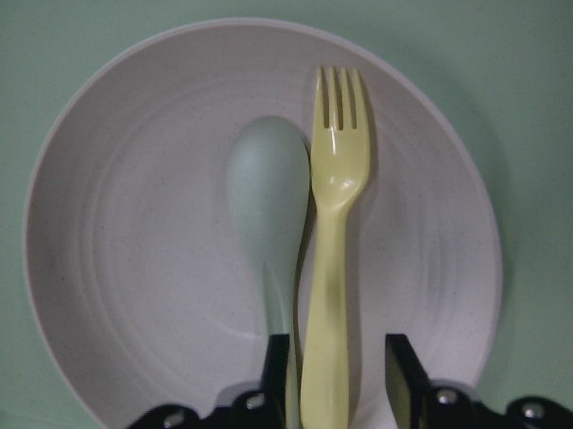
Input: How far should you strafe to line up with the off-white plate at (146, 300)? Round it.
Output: 9 cm left
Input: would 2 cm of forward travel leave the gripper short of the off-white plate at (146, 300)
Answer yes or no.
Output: yes
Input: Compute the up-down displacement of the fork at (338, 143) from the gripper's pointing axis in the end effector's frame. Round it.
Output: 8 cm up
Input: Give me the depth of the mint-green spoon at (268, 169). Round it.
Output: 17 cm
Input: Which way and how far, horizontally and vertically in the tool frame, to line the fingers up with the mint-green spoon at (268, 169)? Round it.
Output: 3 cm left / 7 cm up
